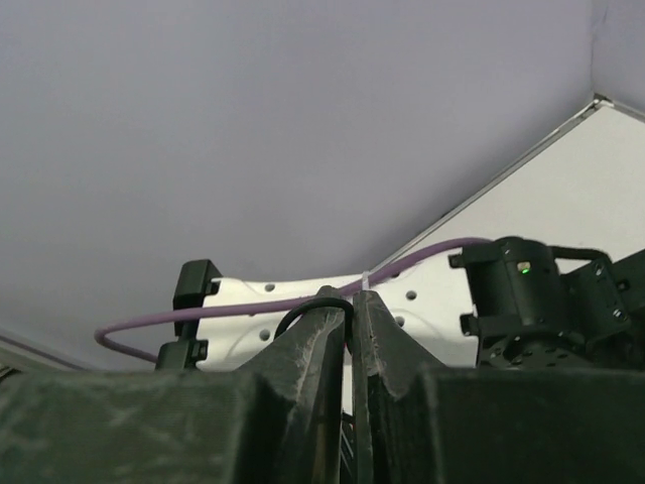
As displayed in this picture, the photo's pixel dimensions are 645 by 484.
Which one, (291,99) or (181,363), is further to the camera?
(291,99)

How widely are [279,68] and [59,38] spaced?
0.238 m

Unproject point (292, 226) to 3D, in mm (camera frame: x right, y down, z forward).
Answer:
(-48, -26, 735)

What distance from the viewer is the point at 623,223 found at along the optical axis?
2.044 feet

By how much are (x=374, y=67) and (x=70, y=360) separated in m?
0.653

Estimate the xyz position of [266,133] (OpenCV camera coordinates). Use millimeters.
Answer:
(-77, -152, 616)

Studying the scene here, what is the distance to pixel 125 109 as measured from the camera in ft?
1.742

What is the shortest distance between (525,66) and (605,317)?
591 millimetres

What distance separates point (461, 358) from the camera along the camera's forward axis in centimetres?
25.4

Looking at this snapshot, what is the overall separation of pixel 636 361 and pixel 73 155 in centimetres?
60.3

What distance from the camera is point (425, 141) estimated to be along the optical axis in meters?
0.729

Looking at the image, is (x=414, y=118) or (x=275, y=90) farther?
(x=414, y=118)

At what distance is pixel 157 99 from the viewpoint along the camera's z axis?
1.759 feet

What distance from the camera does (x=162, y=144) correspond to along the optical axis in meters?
0.572

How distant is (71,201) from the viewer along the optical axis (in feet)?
1.885

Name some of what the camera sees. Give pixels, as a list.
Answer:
- thin black cable (310,304)

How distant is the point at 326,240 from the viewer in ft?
2.567

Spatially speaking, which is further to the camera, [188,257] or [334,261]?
[334,261]
